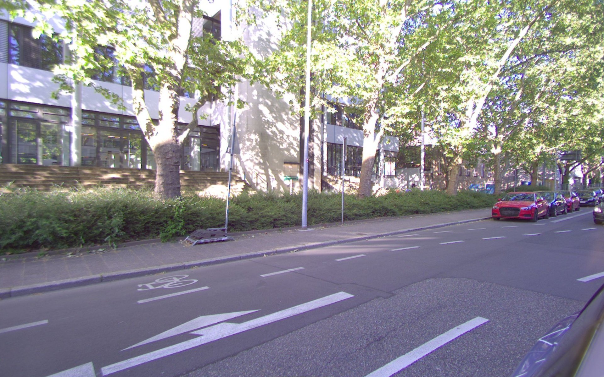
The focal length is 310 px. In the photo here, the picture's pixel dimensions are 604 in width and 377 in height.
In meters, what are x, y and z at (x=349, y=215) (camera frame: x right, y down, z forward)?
(2.02, 1.18, 12.38)

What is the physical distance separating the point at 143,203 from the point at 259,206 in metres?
3.51

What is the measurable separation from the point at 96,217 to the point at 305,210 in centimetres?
594

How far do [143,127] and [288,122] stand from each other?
12.6 meters

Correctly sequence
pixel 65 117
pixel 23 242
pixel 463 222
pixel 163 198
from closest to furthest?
1. pixel 23 242
2. pixel 163 198
3. pixel 463 222
4. pixel 65 117

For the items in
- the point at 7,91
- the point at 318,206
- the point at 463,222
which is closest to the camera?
the point at 318,206

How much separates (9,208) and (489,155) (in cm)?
5680

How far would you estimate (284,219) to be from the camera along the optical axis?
10.4 meters

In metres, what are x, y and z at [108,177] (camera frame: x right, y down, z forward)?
(-8.37, -0.29, 13.76)

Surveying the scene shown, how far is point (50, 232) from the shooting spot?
635cm

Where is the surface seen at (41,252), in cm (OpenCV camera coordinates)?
(-511, 129, 622)

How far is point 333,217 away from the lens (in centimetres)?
1169

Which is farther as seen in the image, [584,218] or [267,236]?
[584,218]

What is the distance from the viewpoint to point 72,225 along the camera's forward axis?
6.55m

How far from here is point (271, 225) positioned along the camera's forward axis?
396 inches

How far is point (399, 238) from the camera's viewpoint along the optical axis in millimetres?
9506

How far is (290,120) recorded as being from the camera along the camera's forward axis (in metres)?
20.6

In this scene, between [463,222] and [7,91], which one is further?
[7,91]

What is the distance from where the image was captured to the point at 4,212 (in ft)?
19.9

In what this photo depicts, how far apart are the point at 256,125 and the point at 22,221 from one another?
45.4 feet

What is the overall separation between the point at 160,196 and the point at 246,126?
11.3 metres

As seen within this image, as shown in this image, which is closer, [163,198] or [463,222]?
[163,198]

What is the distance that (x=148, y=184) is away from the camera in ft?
31.6
